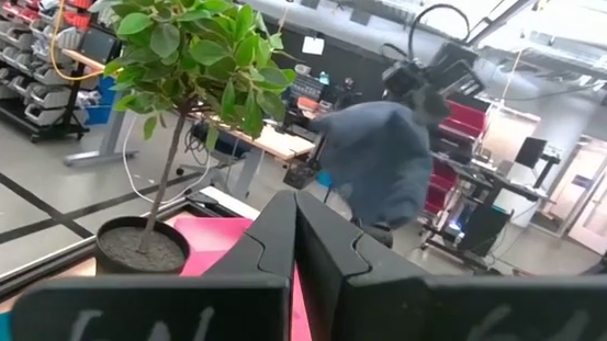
the plant seen at column 194, row 66 relative offset (hand frame) (cm) = 7.6 to the left, 1.2 up, 25.2 forward
